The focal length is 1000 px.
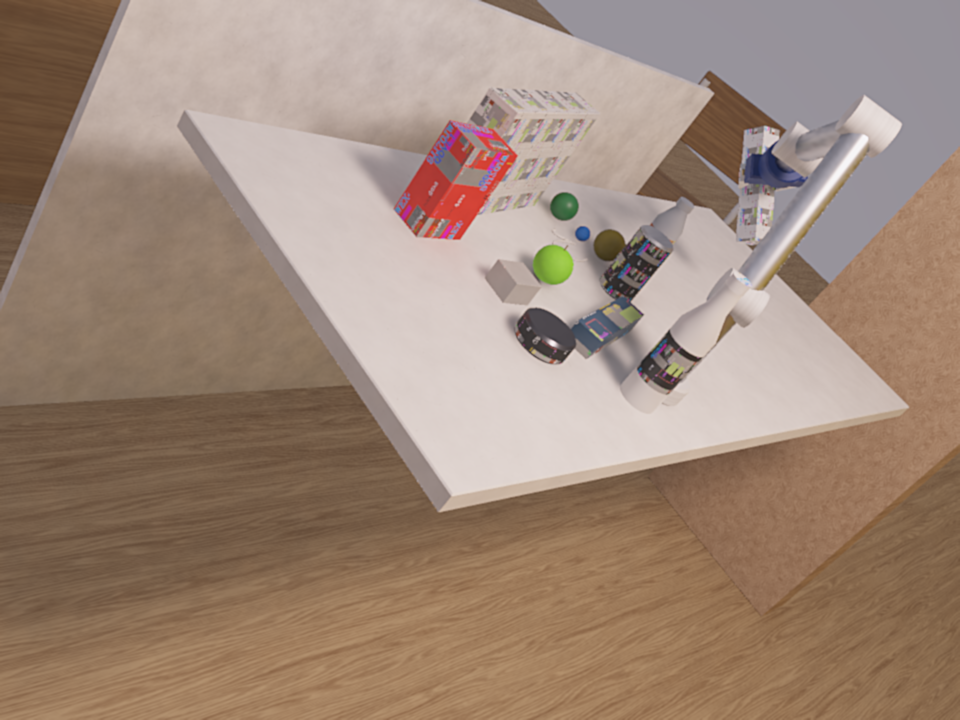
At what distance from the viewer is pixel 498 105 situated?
1433 millimetres

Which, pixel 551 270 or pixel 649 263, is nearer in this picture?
pixel 551 270

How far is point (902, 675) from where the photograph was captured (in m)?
2.946

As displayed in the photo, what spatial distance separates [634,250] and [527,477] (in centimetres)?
61.4

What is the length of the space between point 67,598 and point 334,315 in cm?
80.7

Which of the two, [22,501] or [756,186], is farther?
[756,186]

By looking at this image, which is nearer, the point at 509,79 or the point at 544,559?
the point at 509,79

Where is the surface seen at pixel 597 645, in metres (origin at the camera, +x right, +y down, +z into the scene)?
(0.266, 0.647, 2.268)

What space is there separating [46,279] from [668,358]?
1.029 metres

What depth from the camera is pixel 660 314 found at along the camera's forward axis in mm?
1727

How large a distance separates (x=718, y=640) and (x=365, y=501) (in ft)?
3.334

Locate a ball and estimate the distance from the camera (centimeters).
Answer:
[608,244], 172.5 centimeters

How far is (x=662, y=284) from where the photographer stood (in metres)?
1.845

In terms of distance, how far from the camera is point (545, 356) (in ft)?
4.406

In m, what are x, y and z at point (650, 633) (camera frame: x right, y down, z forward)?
(0.411, 0.659, 2.412)

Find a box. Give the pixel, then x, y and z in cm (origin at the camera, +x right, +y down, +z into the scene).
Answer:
(755, 195), at (50.0, -29.8, 181.5)

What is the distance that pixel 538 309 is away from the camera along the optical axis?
4.534 feet

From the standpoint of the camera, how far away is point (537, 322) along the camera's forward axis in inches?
53.15

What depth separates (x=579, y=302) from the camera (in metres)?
1.570
